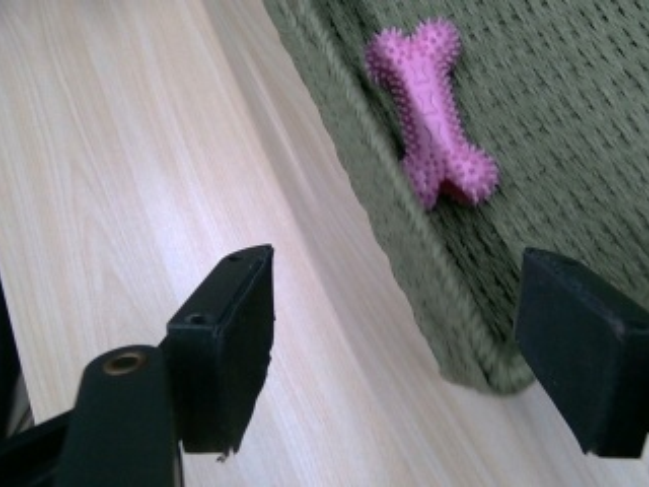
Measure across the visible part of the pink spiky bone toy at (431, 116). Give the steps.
Physical span: about 10.2 cm
Edge pixels: (407, 35), (456, 198)
Span in the image = sqrt((456 - 407)^2 + (198 - 35)^2) = 170 px
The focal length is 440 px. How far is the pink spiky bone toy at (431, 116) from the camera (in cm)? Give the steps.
Distance from the camera = focal length * physical span / span in the image = 440 * 10.2 / 170 = 26.4 cm
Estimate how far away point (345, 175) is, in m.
0.276
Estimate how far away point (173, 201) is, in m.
0.288
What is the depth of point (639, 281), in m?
0.234
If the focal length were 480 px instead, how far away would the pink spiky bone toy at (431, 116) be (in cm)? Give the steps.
Distance from the camera = focal length * physical span / span in the image = 480 * 10.2 / 170 = 28.8 cm
